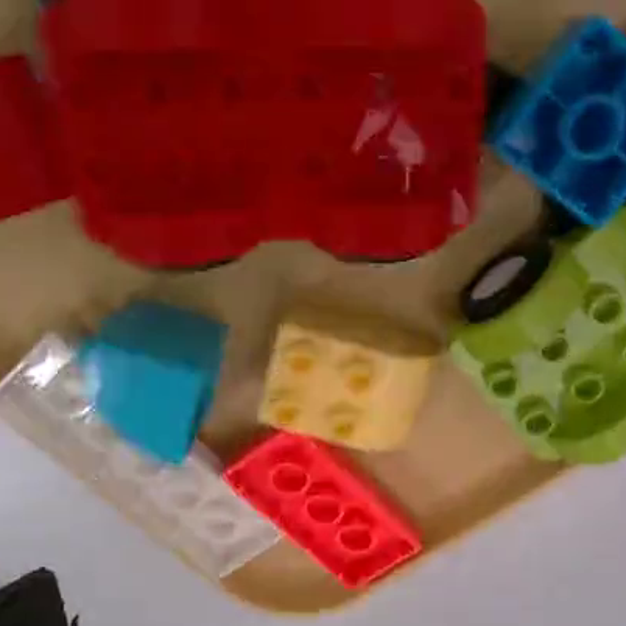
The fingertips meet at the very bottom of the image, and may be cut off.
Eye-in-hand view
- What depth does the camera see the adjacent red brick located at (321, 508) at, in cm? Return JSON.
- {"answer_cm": 20.3}
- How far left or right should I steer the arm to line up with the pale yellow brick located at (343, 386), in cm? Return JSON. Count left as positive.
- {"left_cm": 0.5}
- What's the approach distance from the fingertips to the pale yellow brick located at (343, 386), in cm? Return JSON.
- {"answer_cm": 8.5}
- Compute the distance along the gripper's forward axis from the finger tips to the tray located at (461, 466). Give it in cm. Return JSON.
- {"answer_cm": 10.5}
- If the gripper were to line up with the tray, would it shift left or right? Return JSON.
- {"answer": "right"}
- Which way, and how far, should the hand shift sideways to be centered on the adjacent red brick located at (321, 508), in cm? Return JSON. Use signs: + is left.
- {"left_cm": 1.2}
